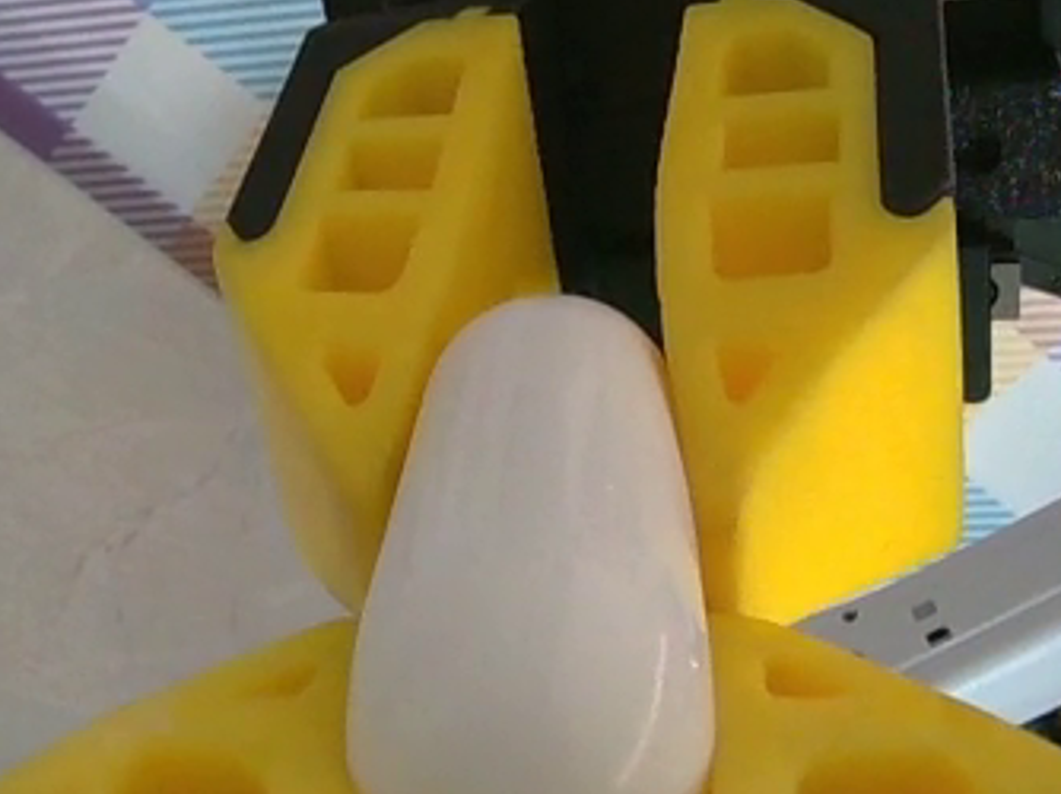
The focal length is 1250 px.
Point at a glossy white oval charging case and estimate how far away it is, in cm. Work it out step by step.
Pixel: (535, 541)
Edges: (357, 639), (709, 639)
Span in the image = 709 - 357 = 352 px
Actual span ~ 1.9 cm
Distance from the camera = focal length * actual span / span in the image = 1250 * 1.9 / 352 = 6.7 cm
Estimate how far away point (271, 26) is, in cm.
70.9
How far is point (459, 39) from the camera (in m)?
0.136
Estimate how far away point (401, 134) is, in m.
0.126
